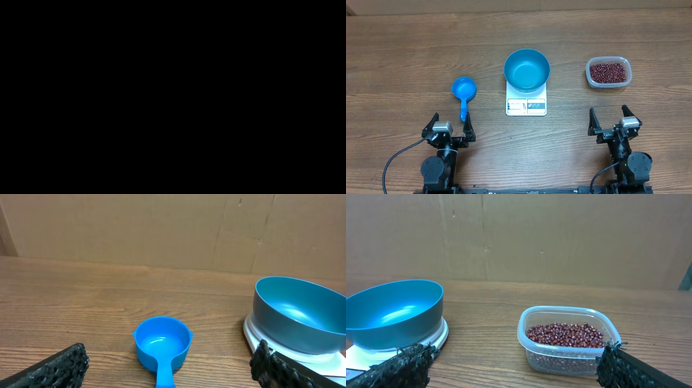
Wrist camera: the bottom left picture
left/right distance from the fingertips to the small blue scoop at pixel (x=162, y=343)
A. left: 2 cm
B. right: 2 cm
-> A
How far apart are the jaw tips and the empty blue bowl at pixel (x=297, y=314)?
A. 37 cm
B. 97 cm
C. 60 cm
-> A
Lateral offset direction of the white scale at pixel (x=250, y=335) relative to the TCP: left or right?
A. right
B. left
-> A
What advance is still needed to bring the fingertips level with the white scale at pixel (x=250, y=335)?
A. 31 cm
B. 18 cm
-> B
